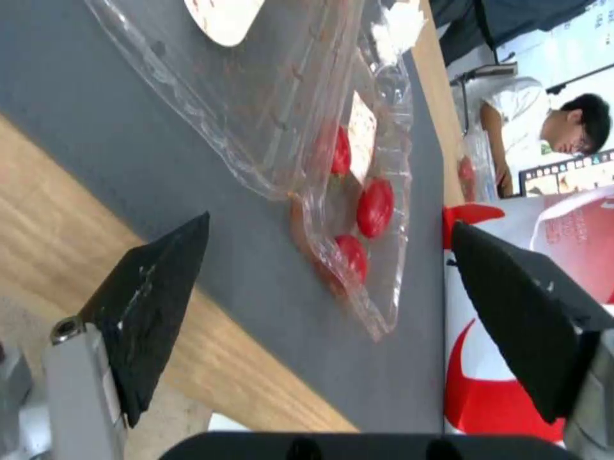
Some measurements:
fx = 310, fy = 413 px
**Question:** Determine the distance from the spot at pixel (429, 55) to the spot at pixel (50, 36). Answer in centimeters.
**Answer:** Around 58.6 cm.

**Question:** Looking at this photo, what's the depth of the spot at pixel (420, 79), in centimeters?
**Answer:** 47.3 cm or so.

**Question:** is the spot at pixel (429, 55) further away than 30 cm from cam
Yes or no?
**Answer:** Yes

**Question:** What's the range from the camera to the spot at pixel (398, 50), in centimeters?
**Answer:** Looks like 30.4 cm.

